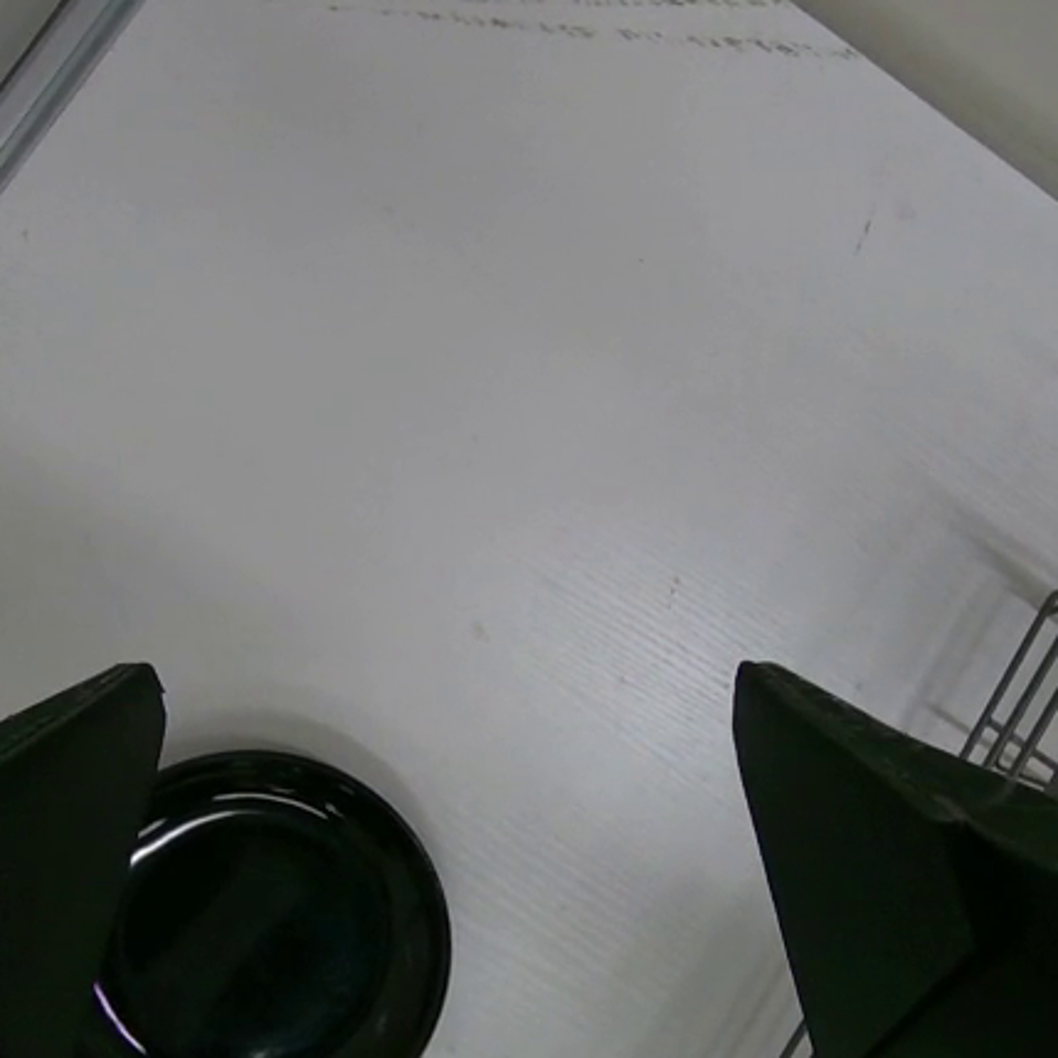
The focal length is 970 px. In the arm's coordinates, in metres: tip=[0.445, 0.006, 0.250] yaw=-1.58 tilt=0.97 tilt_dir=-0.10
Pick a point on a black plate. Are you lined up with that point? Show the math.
Black plate: at (270, 985)
Going straight down, the gripper lands at: (385, 665)
Gap right in the image ≈ -0.043 m
Gap up in the image ≈ -0.120 m
Image right, in the arm's axes = (cos(yaw), sin(yaw)) = (cos(-1.58), sin(-1.58)) = (-0.009, -1.000)
Image up, in the arm's axes = (-sin(yaw), cos(yaw)) = (1.000, -0.009)
Move = gap right * image right + gap up * image up = -0.043 * (-0.009, -1.000) + (-0.120) * (1.000, -0.009) = (-0.120, 0.044) m
Target = tip + move = (0.445, 0.006) + (-0.120, 0.044) = (0.325, 0.050) m
Length of the move = sqrt((-0.120)^2 + 0.044^2) = 0.128 m
Lined up (within 0.02 m)? 0.128 >= 0.02, so no
